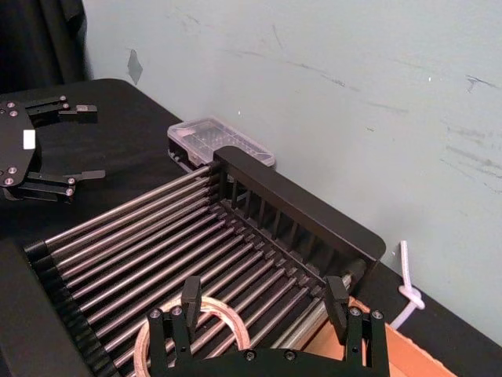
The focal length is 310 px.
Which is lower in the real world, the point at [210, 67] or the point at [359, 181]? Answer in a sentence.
The point at [359, 181] is lower.
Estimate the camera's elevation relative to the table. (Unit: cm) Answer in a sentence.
It's 28.3 cm up.
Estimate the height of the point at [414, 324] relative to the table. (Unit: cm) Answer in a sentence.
Its height is 0.0 cm.
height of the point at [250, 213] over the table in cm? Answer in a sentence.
It's 2.7 cm up.
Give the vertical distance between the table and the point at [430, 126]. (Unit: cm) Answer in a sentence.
Its height is 16.9 cm.
